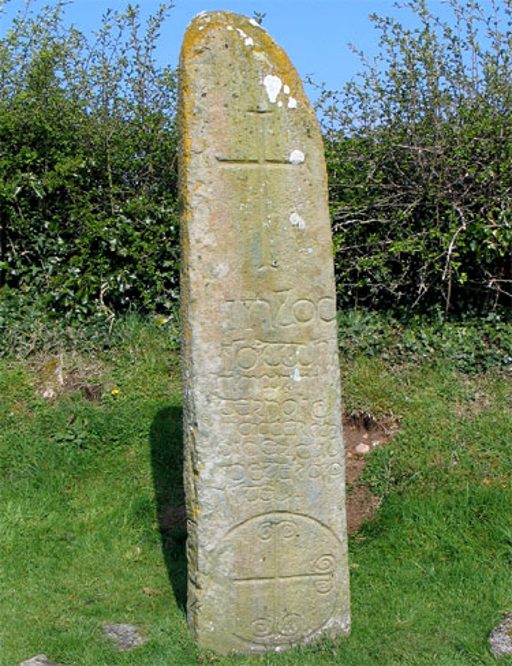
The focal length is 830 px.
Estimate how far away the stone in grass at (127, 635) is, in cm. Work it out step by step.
Opposite edges: (104, 636), (145, 637)
Real size ≈ 21.2 cm
Size in the image = √((145 - 104)² + (637 - 636)²) = 41 px
Depth = focal length × real size / size in the image = 830 × 21.2 / 41 = 429.2 cm
